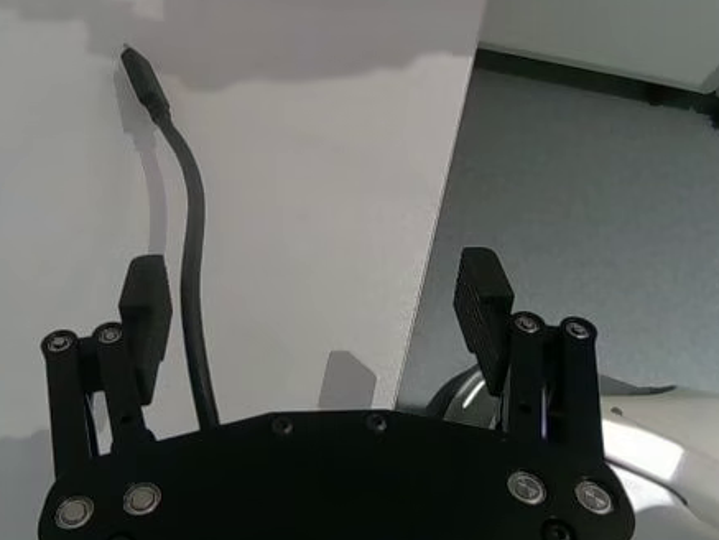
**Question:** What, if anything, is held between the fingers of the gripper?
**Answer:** Nothing is being held.

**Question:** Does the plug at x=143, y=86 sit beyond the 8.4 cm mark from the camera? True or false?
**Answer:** True.

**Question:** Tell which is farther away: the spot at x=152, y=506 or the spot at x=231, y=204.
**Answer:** The spot at x=231, y=204.

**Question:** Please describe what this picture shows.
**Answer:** A black two-fingered gripper is positioned above a pale surface on which a dark cable with a connector at its end is visible, with a grey floor to the right.

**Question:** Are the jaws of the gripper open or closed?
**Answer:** They are open.

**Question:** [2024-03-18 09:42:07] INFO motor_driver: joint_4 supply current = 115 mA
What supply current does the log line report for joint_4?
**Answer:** 115 mA

